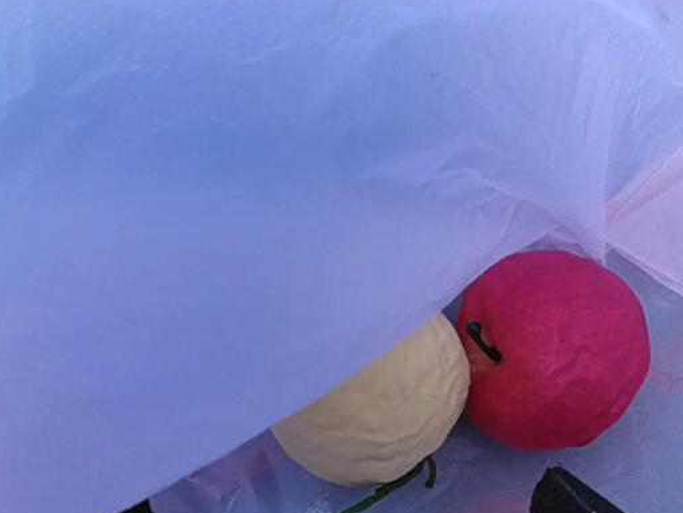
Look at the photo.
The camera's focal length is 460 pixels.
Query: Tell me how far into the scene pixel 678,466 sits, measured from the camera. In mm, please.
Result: approximately 155 mm
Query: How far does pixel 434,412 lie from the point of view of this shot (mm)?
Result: approximately 132 mm
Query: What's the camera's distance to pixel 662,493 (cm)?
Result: approximately 15.0 cm
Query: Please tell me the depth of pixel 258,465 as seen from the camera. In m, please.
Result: approximately 0.178 m
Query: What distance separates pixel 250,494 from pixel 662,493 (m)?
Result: approximately 0.185 m
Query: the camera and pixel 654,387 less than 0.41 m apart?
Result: yes
